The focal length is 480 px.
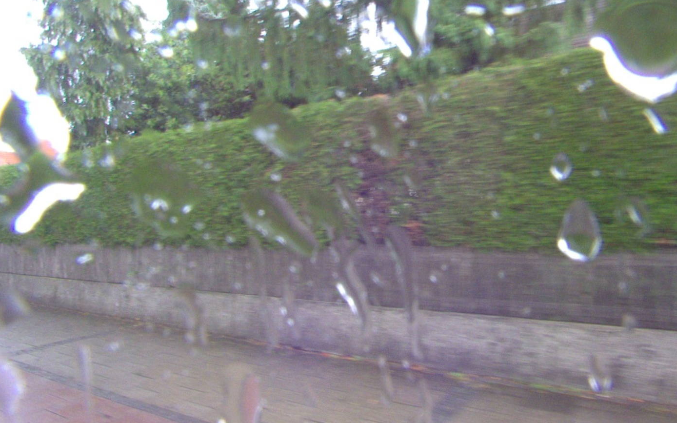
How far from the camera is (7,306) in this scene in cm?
878

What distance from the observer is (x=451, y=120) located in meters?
4.21

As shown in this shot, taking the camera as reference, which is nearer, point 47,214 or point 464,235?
point 464,235

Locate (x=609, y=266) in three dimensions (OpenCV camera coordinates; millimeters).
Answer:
(2081, 406, 3492)

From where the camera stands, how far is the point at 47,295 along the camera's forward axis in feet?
29.2

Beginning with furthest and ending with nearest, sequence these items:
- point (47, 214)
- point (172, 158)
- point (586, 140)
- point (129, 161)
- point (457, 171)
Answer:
point (47, 214) > point (129, 161) > point (172, 158) > point (457, 171) > point (586, 140)

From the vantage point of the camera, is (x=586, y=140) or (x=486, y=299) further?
(x=486, y=299)

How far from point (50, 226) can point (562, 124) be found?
331 inches

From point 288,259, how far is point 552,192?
115 inches

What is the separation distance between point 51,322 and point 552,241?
270 inches

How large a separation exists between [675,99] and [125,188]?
6686mm

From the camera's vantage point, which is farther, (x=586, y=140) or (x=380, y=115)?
(x=380, y=115)

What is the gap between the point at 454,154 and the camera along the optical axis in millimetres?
4177

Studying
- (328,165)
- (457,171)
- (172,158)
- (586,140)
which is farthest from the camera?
(172,158)

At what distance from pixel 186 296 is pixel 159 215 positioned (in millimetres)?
1124

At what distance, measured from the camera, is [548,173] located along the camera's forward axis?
12.2 feet

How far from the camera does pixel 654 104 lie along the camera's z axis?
3.30 meters

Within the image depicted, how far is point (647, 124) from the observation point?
332 centimetres

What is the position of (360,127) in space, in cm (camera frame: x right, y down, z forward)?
(24, -82, 491)

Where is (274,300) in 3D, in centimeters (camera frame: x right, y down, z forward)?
(-71, 96, 544)

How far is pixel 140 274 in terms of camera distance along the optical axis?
7.10 metres

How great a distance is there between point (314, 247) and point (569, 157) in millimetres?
2634

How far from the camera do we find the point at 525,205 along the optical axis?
378 cm
